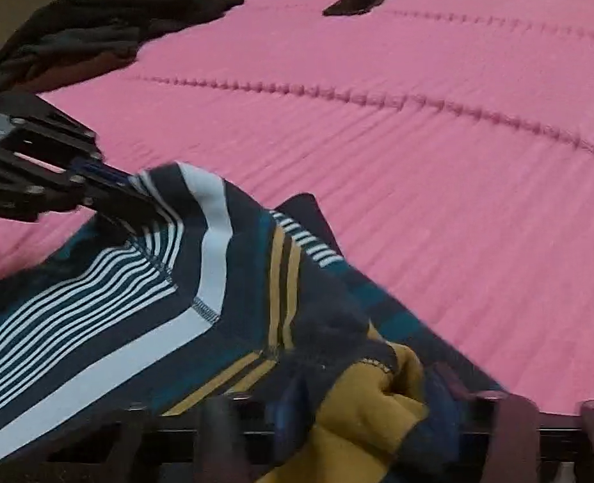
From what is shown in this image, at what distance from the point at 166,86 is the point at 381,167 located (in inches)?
14.40

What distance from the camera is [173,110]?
517 mm

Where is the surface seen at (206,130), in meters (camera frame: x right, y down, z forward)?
(-0.091, -0.109, 0.458)

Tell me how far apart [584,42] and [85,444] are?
644 millimetres

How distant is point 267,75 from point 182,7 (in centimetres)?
43.0

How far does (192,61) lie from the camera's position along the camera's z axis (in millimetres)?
643

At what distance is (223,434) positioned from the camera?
0.266 ft

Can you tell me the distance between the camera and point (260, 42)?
25.40 inches

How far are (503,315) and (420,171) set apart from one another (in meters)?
0.141

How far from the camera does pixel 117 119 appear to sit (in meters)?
0.539

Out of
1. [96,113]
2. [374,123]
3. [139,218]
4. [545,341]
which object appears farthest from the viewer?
[96,113]

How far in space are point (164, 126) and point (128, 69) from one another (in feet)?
0.934

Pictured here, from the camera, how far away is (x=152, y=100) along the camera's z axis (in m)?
0.558

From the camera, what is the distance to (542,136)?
34.9 cm

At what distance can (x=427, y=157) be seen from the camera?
352mm

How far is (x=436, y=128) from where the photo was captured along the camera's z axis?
380 millimetres

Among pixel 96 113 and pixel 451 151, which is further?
pixel 96 113

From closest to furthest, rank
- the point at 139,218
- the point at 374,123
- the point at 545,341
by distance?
the point at 545,341 < the point at 139,218 < the point at 374,123

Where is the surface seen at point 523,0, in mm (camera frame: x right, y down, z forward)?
(358, -405, 646)

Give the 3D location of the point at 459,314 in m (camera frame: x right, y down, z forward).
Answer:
(0.085, 0.039, 0.239)

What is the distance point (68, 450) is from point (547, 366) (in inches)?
8.28

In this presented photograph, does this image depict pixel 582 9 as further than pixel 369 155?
Yes
